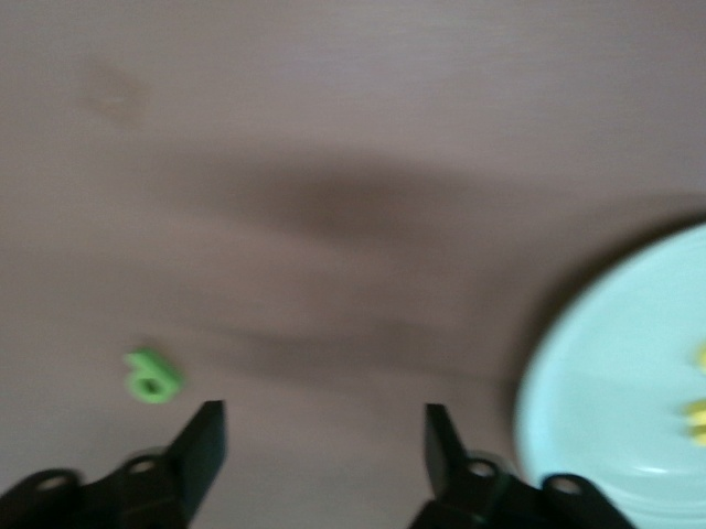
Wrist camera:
Left/right offset of the blue plate at (613, 375) with respect to the end effector? -> Right: 14cm
How deep is the blue plate at (613, 375) relative to the fingertips, in the gripper's pointing direction? -> About 5cm
